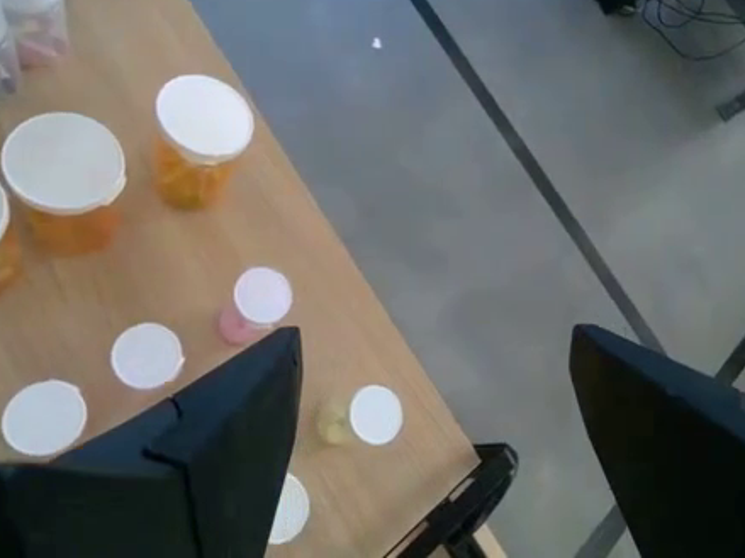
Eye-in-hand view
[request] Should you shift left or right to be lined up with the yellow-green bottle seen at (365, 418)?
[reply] Left.
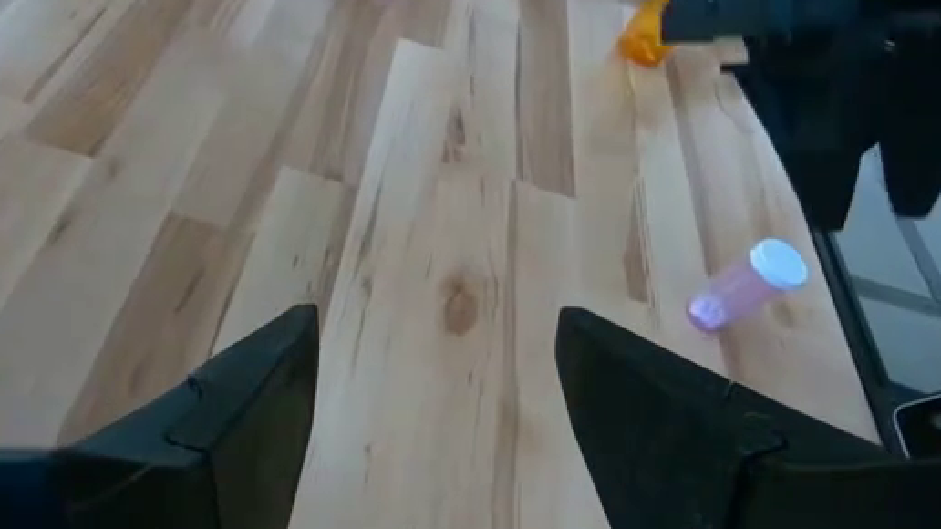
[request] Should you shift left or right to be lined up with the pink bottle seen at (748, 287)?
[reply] Right.
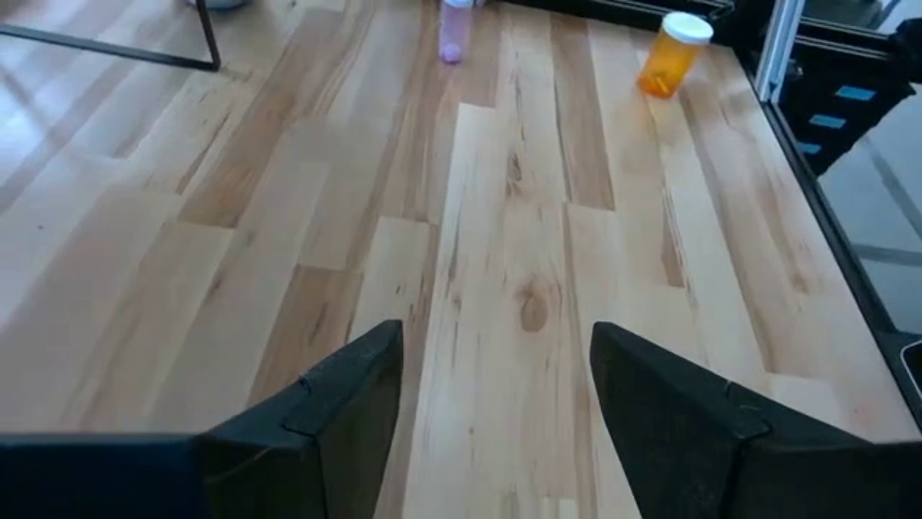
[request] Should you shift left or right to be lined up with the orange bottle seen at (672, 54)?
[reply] Right.
